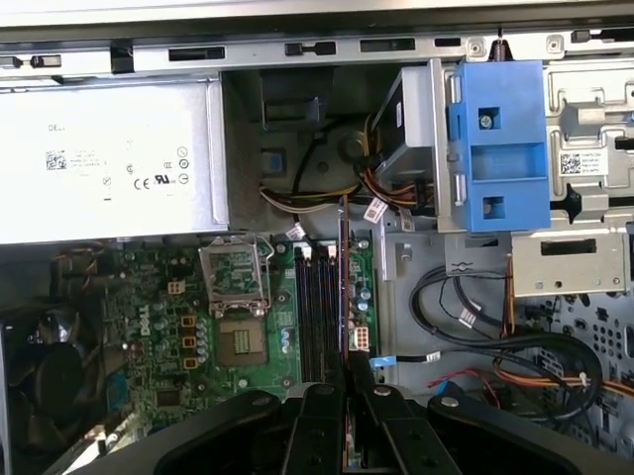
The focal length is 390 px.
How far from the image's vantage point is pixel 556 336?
0.977 feet

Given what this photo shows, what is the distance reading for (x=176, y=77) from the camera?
7.68 inches

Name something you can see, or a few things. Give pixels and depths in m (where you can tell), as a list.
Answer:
- blue drive bracket (495, 148): 0.192 m
- ram (344, 278)

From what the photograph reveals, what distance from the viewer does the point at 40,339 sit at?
0.231 m

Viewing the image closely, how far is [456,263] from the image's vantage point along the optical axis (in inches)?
11.85

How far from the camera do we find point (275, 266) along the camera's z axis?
0.342 metres

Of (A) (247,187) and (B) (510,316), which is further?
(B) (510,316)

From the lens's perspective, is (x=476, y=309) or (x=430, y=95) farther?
(x=476, y=309)

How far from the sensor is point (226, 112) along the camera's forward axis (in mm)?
207

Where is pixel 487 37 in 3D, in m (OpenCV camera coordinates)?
(0.083, -0.100, 0.190)

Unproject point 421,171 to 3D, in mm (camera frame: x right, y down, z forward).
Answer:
(75, -50, 282)

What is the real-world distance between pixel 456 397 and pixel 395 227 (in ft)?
0.808

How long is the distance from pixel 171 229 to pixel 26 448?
14.8 centimetres

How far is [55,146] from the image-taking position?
197mm

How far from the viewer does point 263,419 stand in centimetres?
10.1

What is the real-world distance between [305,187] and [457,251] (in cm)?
14.0

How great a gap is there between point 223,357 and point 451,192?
0.244m

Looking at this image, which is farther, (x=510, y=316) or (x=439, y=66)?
(x=510, y=316)
